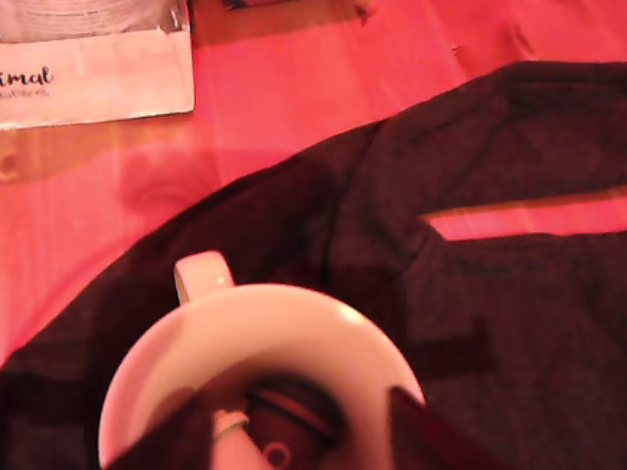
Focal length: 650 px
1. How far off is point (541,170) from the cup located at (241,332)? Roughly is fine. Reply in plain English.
I'd say 19 cm.
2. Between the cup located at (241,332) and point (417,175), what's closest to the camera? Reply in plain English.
The cup located at (241,332).
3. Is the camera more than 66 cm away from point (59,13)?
No
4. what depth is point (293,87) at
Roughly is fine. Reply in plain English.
About 35 cm.
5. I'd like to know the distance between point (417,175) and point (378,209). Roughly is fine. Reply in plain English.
Close to 3 cm.
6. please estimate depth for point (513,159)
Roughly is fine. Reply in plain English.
Approximately 32 cm.
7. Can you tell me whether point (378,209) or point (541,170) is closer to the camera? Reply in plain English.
The nearer one is point (378,209).
